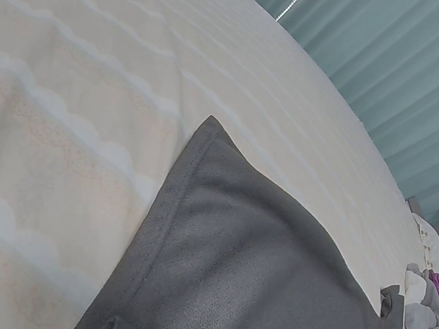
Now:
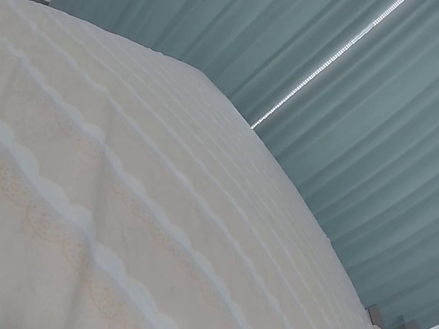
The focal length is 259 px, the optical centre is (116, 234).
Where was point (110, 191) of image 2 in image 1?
[179, 47]
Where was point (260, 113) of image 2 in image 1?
[281, 6]
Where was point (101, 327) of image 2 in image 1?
[196, 103]
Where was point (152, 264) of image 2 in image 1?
[213, 84]
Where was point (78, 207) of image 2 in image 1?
[166, 52]
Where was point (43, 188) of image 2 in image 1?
[145, 42]
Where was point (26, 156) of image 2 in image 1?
[128, 28]
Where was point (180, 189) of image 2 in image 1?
[220, 52]
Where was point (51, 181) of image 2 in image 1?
[147, 40]
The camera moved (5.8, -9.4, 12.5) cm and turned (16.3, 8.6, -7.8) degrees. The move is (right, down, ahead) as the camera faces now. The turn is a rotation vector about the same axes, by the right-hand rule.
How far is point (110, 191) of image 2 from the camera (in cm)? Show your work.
Match in image 1: (179, 47)
Lens distortion: too large to triangulate
Estimated depth: about 18.9 cm
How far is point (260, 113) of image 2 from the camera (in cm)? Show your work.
Match in image 1: (281, 6)
Lens distortion: too large to triangulate
Estimated depth: about 115.7 cm
